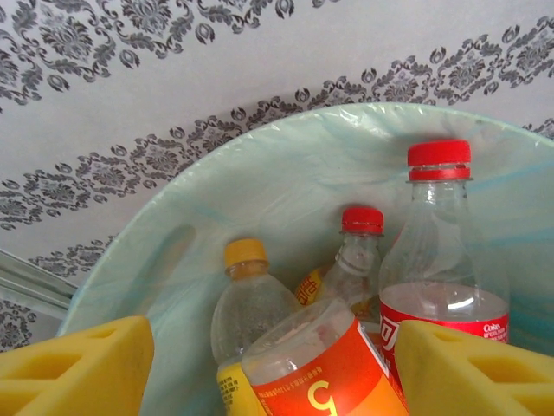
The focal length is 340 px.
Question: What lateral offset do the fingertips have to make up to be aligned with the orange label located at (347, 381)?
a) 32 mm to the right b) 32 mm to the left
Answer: a

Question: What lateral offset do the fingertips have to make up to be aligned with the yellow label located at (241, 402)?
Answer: 17 mm to the left

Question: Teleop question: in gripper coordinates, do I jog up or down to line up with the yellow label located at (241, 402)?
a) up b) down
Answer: b

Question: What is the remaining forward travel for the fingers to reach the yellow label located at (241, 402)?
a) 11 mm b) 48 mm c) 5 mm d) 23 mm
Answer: b

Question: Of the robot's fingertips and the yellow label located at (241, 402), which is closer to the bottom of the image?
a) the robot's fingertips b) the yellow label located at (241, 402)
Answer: b

